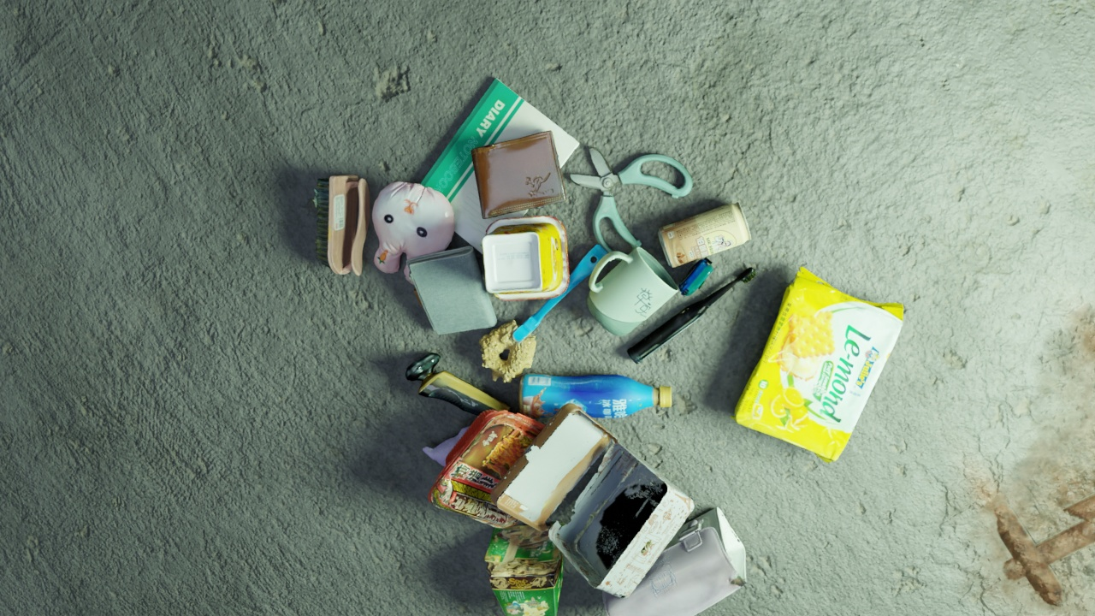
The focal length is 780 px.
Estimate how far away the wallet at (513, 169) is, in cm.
108.9
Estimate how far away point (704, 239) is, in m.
1.046
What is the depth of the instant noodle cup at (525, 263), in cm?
105.5
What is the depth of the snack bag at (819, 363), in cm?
108.6
